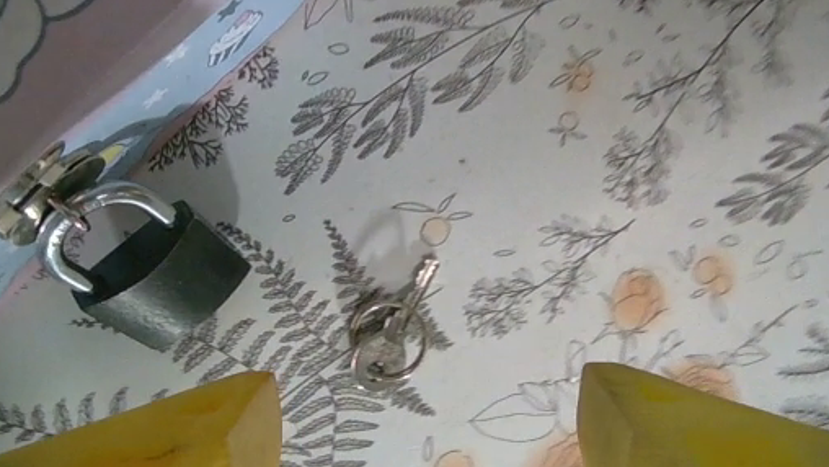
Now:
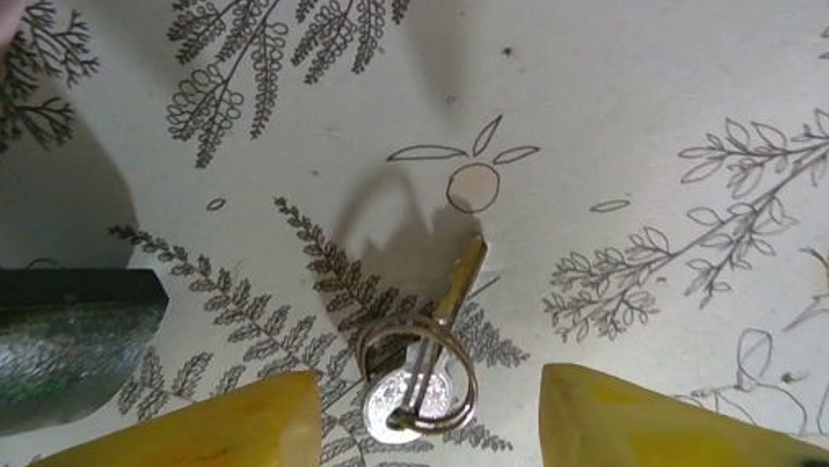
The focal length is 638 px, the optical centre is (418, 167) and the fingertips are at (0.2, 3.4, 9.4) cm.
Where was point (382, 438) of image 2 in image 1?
[355, 394]
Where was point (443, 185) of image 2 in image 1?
[419, 227]
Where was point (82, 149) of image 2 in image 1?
[219, 171]
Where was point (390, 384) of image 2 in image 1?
[371, 345]
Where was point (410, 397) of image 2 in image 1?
[382, 357]
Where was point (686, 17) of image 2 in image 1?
[544, 160]
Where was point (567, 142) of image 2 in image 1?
[485, 213]
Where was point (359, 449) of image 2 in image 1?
[335, 407]
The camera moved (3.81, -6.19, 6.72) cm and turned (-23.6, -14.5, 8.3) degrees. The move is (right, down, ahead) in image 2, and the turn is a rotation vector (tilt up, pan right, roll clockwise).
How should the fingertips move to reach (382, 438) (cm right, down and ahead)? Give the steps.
In image 1: (355, 394)
Lens distortion: small
Corrected for the turn = (355, 394) rotated by (23.6, 14.5, -8.3) degrees = (531, 117)
Parallax in y = 117 - 438 = -321 px
Pixels from centre = 117 - 167 = -50 px
Depth = (focal length * move down - pixels from centre * move ahead) / parallax = (638 * (-6.19) - (-50) * 6.72) / (-321) = (-3949.22 - (-336)) / (-321) = -3613.22 / (-321) = 11.3 cm
Right of the camera = (x - centre x) * depth / focal length = (382 - 418) * 11.3 / 638 = -0.6 cm
Down from the camera = (y - centre y) * depth / focal length = (438 - 167) * 11.3 / 638 = 4.8 cm
From the fingertips = (right, down, depth) - fingertips = (-0.6, 4.8, 11.3) - (0.2, 3.4, 9.4) = (-0.8, 1.4, 1.9) cm
Is that point where the fingertips would close? no
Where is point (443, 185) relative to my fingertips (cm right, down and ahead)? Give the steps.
In image 1: (419, 227)
Lens distortion: small
Corrected for the turn = (419, 227) rotated by (23.6, 14.5, -8.3) degrees = (579, -60)
Parallax in y = -60 - 185 = -245 px
Pixels from centre = -60 - 167 = -227 px
Depth = (focal length * move down - pixels from centre * move ahead) / parallax = (638 * (-6.19) - (-227) * 6.72) / (-245) = (-3949.22 - (-1525.44)) / (-245) = -2423.78 / (-245) = 9.9 cm
Right of the camera = (x - centre x) * depth / focal length = (443 - 418) * 9.9 / 638 = 0.4 cm
Down from the camera = (y - centre y) * depth / focal length = (185 - 167) * 9.9 / 638 = 0.3 cm
From the fingertips = (right, down, depth) - fingertips = (0.4, 0.3, 9.9) - (0.2, 3.4, 9.4) = (0.2, -3.1, 0.5) cm
Is that point where the fingertips would close? no
